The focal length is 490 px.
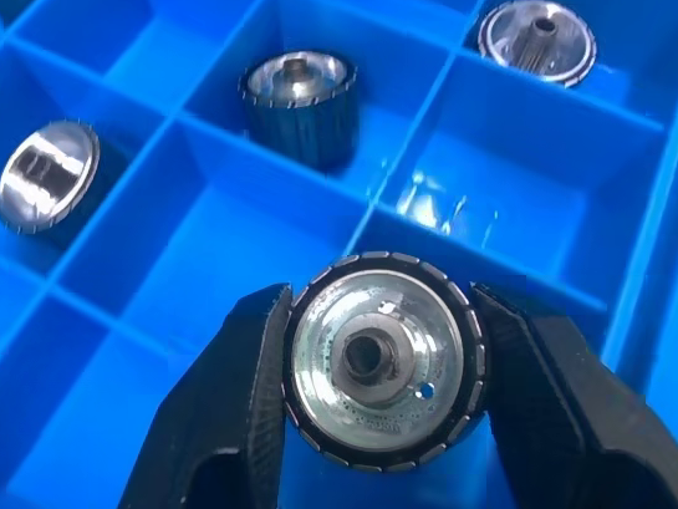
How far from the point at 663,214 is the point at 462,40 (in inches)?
2.78

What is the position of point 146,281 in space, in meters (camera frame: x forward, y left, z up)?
(0.135, 0.054, -0.008)

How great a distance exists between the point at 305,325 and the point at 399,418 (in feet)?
0.081

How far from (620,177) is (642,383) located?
0.222ft

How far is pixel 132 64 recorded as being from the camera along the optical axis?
165mm

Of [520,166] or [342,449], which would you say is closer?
[342,449]

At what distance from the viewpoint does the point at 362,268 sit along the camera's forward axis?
0.318 feet

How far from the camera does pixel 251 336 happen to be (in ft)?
0.275

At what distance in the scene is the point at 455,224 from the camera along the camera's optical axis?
143mm

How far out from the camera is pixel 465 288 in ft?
0.400

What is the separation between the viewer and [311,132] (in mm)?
136

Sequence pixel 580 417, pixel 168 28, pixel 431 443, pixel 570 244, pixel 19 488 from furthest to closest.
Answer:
pixel 168 28 > pixel 570 244 > pixel 19 488 > pixel 431 443 > pixel 580 417

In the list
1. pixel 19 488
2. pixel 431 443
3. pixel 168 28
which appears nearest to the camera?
pixel 431 443

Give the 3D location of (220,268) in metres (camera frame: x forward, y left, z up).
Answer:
(0.136, 0.033, -0.004)

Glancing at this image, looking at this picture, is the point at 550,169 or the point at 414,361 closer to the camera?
the point at 414,361

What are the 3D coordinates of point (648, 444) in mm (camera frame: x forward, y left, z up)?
(61, -39, -24)

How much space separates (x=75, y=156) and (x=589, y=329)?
135mm

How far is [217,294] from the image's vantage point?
133mm

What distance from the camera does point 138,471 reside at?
0.060 meters

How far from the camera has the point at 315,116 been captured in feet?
0.436

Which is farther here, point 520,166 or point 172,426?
point 520,166

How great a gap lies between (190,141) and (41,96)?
0.055 m

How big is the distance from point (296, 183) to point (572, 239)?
8.2 centimetres
